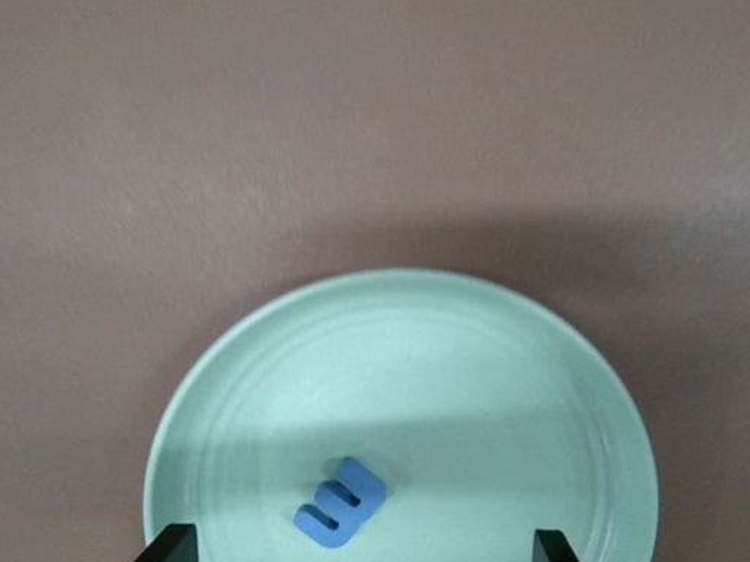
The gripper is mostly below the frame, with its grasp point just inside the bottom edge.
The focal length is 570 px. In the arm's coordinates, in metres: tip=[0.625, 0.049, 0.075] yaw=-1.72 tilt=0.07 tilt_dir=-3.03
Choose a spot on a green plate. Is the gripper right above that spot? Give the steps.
Green plate: at (223, 410)
Going straight down, the gripper lands at: (374, 463)
Offset right in the image ≈ -0.059 m
Offset up in the image ≈ 0.027 m
Image right, in the arm's axes = (cos(yaw), sin(yaw)) = (cos(-1.72), sin(-1.72)) = (-0.149, -0.989)
Image up, in the arm's axes = (-sin(yaw), cos(yaw)) = (0.989, -0.149)
Move = offset right · image right + offset up · image up = -0.059 · (-0.149, -0.989) + 0.027 · (0.989, -0.149) = (0.035, 0.054) m
Goal = tip + move = (0.625, 0.049) + (0.035, 0.054) = (0.660, 0.103) m
Distance to move = √(0.035² + 0.054²) = 0.064 m
Lined up (within 0.02 m)? 0.064 ≥ 0.02, so no
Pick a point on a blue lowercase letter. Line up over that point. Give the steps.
Blue lowercase letter: at (342, 504)
Going straight down, the gripper lands at: (374, 463)
Offset right in the image ≈ -0.013 m
Offset up in the image ≈ -0.015 m
Image right, in the arm's axes = (cos(yaw), sin(yaw)) = (cos(-1.72), sin(-1.72)) = (-0.149, -0.989)
Image up, in the arm's axes = (-sin(yaw), cos(yaw)) = (0.989, -0.149)
Move = offset right · image right + offset up · image up = -0.013 · (-0.149, -0.989) + (-0.015) · (0.989, -0.149) = (-0.013, 0.015) m
Goal = tip + move = (0.625, 0.049) + (-0.013, 0.015) = (0.612, 0.064) m
Distance to move = √((-0.013)² + 0.015²) = 0.01985 m
Lined up to begin with (within 0.02 m)? 0.01985 < 0.02, so yes
